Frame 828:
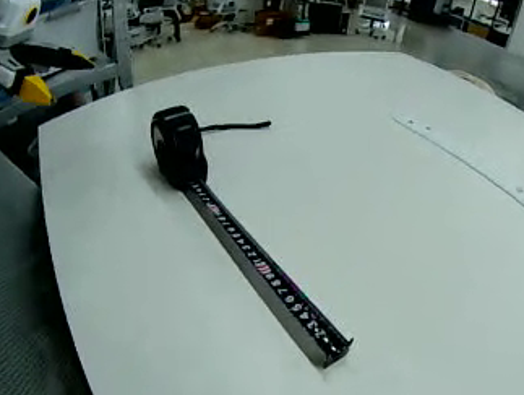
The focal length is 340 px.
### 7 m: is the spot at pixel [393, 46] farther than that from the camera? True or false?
false

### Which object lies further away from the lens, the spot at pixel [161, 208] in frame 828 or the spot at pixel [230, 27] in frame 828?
the spot at pixel [230, 27] in frame 828

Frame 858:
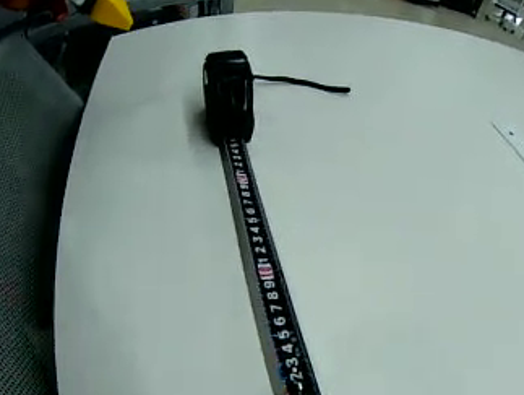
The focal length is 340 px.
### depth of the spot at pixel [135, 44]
about 0.57 m

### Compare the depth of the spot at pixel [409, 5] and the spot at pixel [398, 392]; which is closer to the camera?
the spot at pixel [398, 392]

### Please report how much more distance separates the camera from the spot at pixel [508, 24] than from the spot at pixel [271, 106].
about 3.43 m

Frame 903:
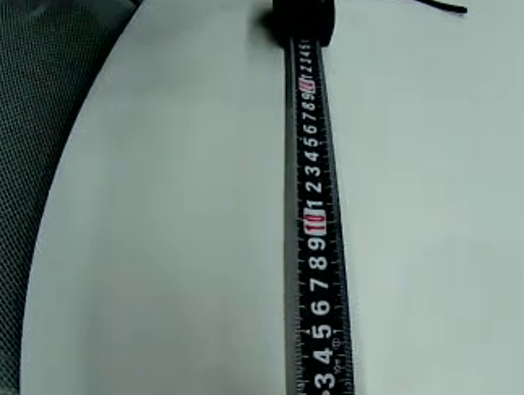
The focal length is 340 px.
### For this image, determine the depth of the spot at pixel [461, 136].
about 0.19 m

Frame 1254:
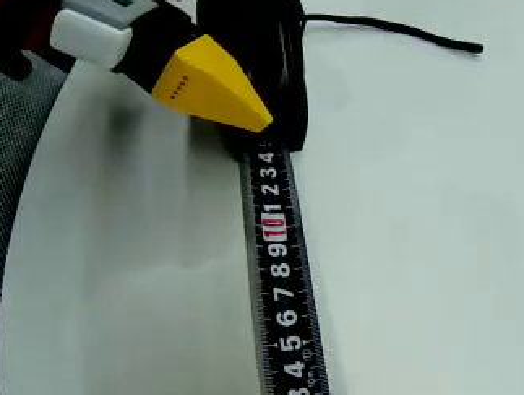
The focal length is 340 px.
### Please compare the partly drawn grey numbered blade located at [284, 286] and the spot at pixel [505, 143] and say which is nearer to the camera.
the partly drawn grey numbered blade located at [284, 286]

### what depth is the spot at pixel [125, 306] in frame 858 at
about 0.24 m

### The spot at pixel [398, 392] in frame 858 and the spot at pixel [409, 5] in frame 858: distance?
about 4.60 m

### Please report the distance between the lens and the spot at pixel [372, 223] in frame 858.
about 0.29 m

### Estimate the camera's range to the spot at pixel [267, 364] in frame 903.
about 0.13 m

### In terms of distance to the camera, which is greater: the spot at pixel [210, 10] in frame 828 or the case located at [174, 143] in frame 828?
the spot at pixel [210, 10] in frame 828

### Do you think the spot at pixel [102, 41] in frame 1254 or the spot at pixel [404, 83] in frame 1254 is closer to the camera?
the spot at pixel [102, 41] in frame 1254

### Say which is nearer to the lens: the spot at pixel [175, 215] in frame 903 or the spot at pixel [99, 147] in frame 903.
the spot at pixel [175, 215] in frame 903

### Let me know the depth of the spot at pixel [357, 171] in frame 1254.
about 0.17 m

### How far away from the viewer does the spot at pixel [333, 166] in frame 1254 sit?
about 0.17 m

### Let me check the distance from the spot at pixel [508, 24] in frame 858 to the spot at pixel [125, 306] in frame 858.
about 5.96 m

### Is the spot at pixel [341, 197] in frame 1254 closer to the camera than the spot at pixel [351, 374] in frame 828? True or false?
true

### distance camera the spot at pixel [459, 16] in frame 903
about 0.27 m

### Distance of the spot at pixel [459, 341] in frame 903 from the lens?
about 0.13 m

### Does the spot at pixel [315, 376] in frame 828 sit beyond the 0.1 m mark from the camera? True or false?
true

